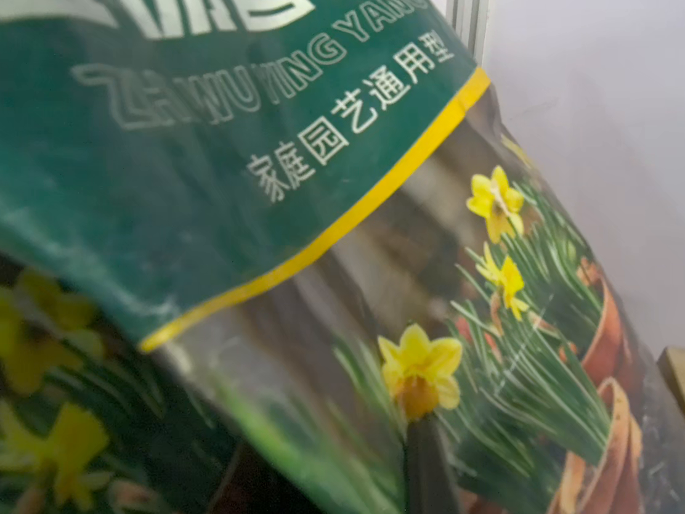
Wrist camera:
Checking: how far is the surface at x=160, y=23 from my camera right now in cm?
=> 7.8 centimetres
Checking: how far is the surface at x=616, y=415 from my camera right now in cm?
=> 11.8 centimetres
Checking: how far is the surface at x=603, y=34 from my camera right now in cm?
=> 26.4 centimetres
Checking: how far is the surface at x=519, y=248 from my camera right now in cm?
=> 12.2 centimetres
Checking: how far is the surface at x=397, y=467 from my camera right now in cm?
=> 8.0 centimetres
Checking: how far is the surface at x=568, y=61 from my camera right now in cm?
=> 29.2 centimetres
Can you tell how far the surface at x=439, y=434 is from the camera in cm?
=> 9.3 centimetres
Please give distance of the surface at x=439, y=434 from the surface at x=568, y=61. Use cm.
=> 31.0 centimetres
